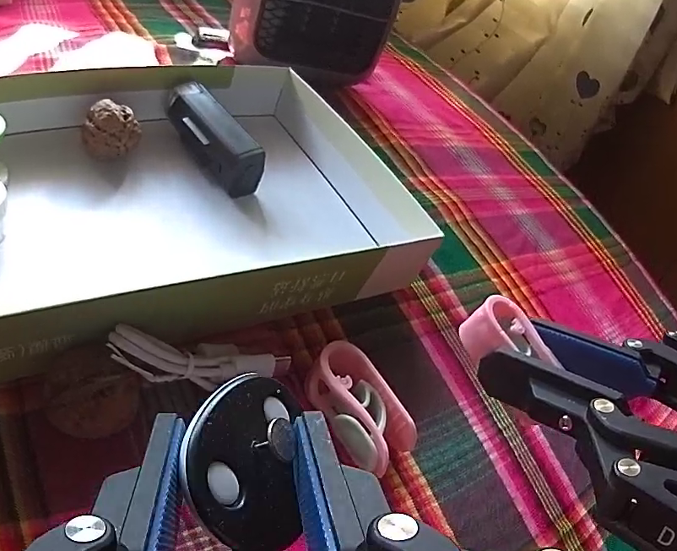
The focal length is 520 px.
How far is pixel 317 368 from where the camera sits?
18.2cm

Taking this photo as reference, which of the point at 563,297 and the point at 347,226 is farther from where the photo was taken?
the point at 563,297

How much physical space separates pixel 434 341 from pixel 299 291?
0.251ft

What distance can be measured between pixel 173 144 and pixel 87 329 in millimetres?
140

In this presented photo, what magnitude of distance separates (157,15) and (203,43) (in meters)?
0.07

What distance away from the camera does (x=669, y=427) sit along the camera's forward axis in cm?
27.2

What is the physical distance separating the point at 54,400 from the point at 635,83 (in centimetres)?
104.9

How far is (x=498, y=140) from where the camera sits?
0.44 m

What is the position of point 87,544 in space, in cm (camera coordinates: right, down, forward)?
(-3.7, 4.1, 6.5)

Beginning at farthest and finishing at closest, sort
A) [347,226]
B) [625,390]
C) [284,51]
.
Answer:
[284,51]
[347,226]
[625,390]

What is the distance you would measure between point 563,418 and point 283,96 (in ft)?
0.78

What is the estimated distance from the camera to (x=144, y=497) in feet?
0.26

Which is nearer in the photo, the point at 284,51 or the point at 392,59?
the point at 284,51

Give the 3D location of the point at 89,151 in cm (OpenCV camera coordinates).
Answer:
(-11.6, -6.0, 22.2)

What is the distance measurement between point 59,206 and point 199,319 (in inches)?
3.48

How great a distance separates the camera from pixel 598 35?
76.1 cm

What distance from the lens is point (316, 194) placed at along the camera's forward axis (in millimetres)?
272

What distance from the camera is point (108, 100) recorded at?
0.720 ft

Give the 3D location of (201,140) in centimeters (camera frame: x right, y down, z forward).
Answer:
(-6.4, -6.5, 23.7)

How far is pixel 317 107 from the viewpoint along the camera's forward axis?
0.914 ft

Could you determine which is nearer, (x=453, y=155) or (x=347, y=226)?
(x=347, y=226)

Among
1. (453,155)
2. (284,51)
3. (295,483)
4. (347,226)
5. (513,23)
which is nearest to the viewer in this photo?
(295,483)

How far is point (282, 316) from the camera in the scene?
203 mm
